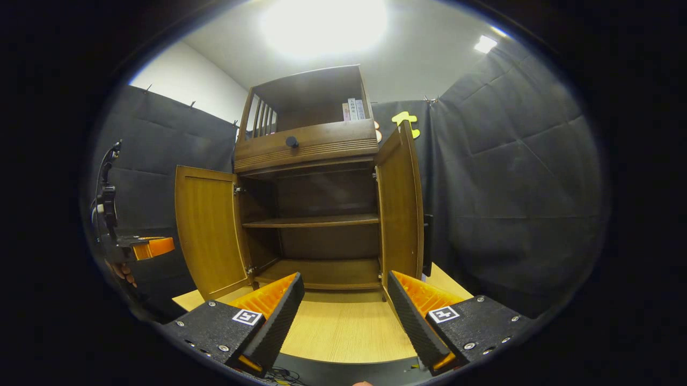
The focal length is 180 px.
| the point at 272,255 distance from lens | 77 cm. |
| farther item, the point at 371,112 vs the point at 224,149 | The point at 224,149. |
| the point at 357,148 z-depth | 53 cm. |
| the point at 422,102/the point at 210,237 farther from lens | The point at 422,102. |
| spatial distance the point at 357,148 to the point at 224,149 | 130 cm. |
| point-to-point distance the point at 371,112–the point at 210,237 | 74 cm. |
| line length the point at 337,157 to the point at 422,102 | 120 cm. |
